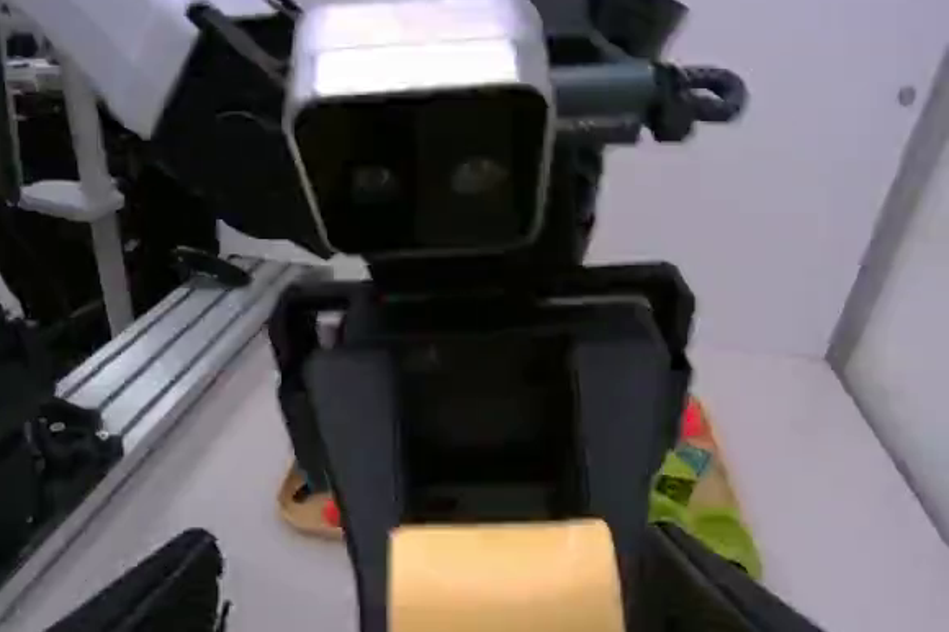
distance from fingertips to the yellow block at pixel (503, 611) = 14mm
